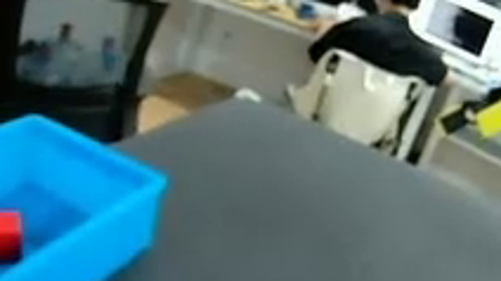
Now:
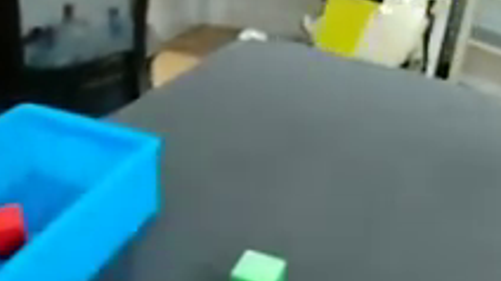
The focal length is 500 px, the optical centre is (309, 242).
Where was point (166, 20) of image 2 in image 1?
[158, 61]
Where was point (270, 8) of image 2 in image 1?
[255, 68]
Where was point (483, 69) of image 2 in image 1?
[452, 162]
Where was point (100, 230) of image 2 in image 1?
[99, 254]
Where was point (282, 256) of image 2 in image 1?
out of view
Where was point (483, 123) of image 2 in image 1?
[455, 216]
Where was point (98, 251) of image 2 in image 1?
[92, 274]
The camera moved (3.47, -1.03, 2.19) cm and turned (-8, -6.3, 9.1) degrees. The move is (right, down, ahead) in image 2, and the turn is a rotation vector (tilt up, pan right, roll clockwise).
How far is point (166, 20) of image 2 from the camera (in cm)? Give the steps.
Same point in image 1: (158, 61)
Lens distortion: too large to triangulate
Depth by eye ≈ 290.7 cm
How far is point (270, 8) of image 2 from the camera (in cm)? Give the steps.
Same point in image 1: (255, 68)
Lens distortion: too large to triangulate
Depth by eye ≈ 303.0 cm
